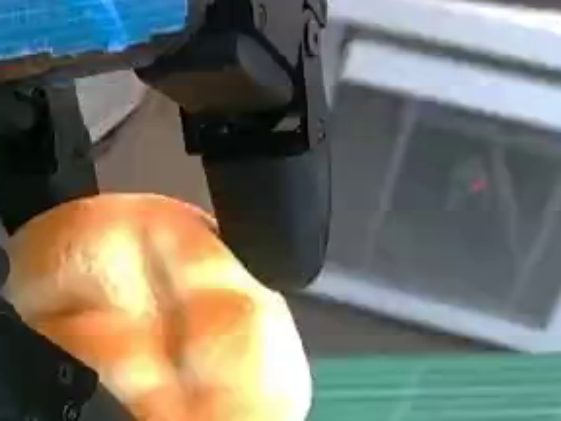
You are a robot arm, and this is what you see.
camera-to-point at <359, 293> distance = 1.59 m.
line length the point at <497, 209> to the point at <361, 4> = 0.53 m.
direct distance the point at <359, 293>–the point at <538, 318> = 0.33 m.
